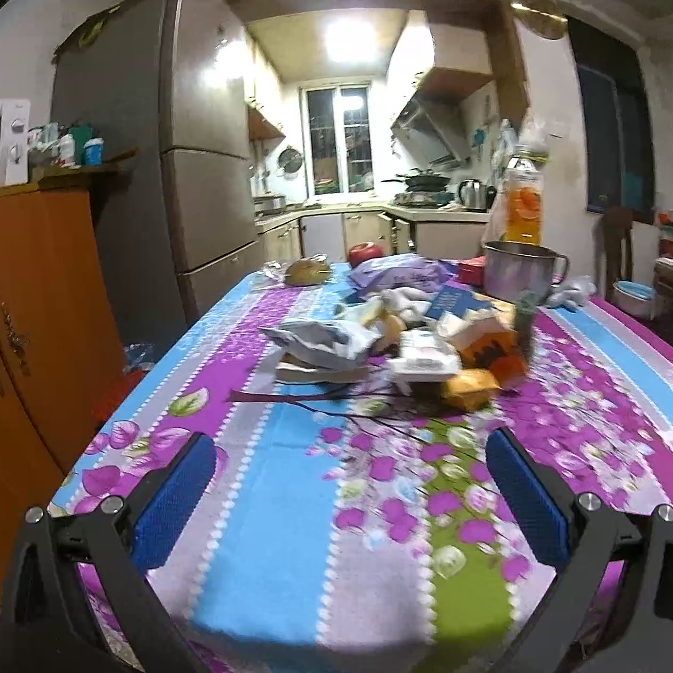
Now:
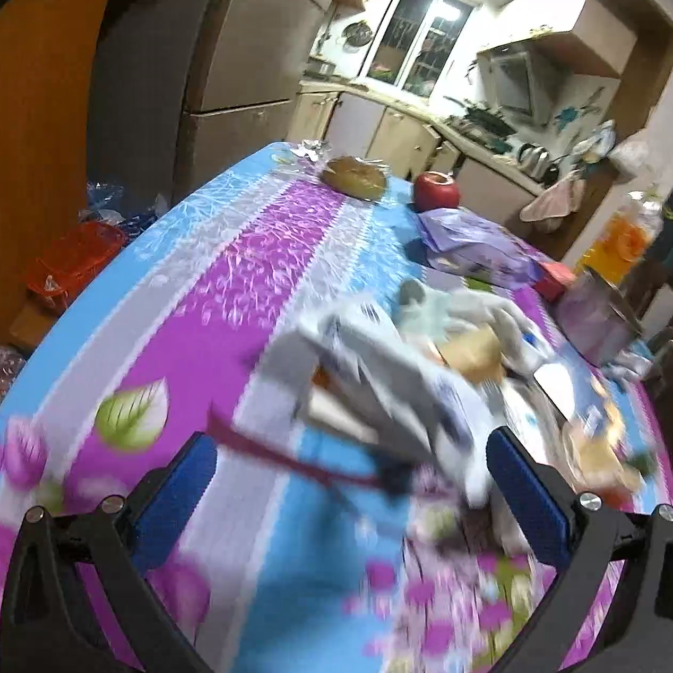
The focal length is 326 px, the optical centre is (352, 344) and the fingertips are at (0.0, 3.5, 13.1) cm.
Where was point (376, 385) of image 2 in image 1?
[303, 341]
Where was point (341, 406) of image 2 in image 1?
[296, 365]
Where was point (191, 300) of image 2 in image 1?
[215, 357]
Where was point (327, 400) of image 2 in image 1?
[288, 366]
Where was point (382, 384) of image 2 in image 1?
[307, 340]
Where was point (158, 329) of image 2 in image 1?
[199, 371]
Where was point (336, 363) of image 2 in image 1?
[285, 343]
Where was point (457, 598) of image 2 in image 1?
[393, 442]
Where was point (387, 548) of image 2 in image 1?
[334, 423]
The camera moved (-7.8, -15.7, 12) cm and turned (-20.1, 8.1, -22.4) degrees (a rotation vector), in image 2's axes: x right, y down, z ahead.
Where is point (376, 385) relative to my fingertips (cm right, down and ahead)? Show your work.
Same point in image 1: (303, 341)
Lens distortion: small
Corrected for the turn = (303, 341) rotated by (20.1, -8.1, 22.4) degrees = (279, 191)
Shift in y = 191 - 385 = -194 px
Pixels from centre = 191 - 344 = -153 px
Depth = (focal length × move down - pixels from centre × move ahead) / shift = (326 × (-15.7) - (-153) × 12) / (-194) = (-5118.2 - (-1836)) / (-194) = -3282.2 / (-194) = 16.9 cm
Right of the camera = (x - centre x) × depth / focal length = (376 - 352) × 16.9 / 326 = 1.2 cm
Down from the camera = (y - centre y) × depth / focal length = (385 - 344) × 16.9 / 326 = 2.1 cm
From the fingertips = (right, down, depth) - fingertips = (1.2, 2.1, 16.9) - (0.0, 3.5, 13.1) = (1.2, -1.4, 3.8) cm
If I closed now, would that point be between the fingertips? no
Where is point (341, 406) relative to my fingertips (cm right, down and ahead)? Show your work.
Same point in image 1: (296, 365)
Lens distortion: small
Corrected for the turn = (296, 365) rotated by (20.1, -8.1, 22.4) degrees = (263, 214)
Shift in y = 214 - 406 = -192 px
Pixels from centre = 214 - 344 = -130 px
Depth = (focal length × move down - pixels from centre × move ahead) / shift = (326 × (-15.7) - (-130) × 12) / (-192) = (-5118.2 - (-1560)) / (-192) = -3558.2 / (-192) = 18.5 cm
Right of the camera = (x - centre x) × depth / focal length = (341 - 352) × 18.5 / 326 = -0.6 cm
Down from the camera = (y - centre y) × depth / focal length = (406 - 344) × 18.5 / 326 = 3.5 cm
From the fingertips = (right, down, depth) - fingertips = (-0.6, 3.5, 18.5) - (0.0, 3.5, 13.1) = (-0.6, 0.0, 5.4) cm
If I closed now, would that point be between the fingertips? no
